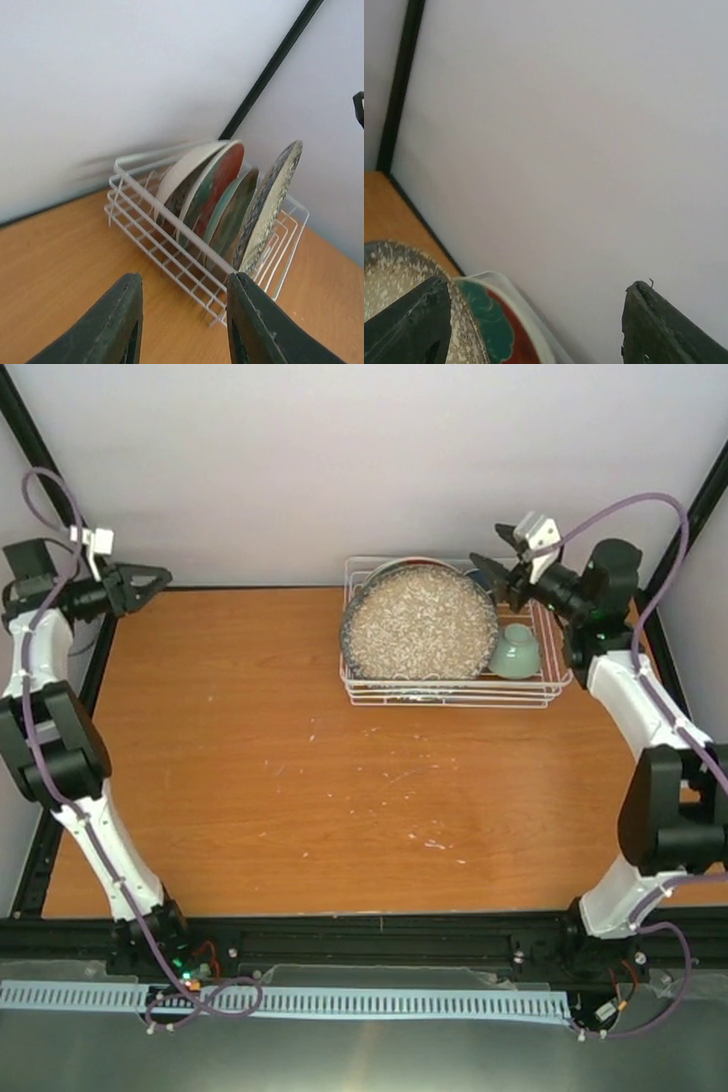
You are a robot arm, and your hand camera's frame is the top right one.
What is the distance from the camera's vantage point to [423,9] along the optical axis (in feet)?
2.30

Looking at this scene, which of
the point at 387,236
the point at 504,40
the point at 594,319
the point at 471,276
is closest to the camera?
the point at 594,319

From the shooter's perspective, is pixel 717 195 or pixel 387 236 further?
pixel 387 236

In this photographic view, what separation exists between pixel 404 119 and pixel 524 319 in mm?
660

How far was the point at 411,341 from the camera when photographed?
68mm

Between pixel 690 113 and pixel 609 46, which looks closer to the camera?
pixel 690 113

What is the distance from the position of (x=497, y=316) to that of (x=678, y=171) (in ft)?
0.76

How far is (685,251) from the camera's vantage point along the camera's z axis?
1.121 feet

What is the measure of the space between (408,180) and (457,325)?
0.65 m

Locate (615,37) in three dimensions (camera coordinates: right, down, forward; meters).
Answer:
(0.082, -0.170, 0.384)

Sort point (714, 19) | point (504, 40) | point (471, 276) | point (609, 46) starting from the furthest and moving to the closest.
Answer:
point (471, 276)
point (504, 40)
point (609, 46)
point (714, 19)

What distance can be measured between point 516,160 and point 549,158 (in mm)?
70

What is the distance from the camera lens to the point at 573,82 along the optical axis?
43.0cm

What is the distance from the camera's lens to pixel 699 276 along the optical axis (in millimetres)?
333

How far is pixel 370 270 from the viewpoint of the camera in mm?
265

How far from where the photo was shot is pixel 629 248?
0.39 metres

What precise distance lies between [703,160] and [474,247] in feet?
1.38

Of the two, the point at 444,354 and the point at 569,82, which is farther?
the point at 569,82

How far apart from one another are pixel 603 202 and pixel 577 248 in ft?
0.25

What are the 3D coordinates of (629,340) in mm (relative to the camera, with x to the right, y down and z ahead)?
(23, 44, 92)

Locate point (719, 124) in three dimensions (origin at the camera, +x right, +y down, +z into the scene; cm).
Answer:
(16.6, -5.5, 31.5)

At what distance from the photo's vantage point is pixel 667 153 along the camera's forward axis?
349mm

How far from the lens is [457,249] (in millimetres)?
635
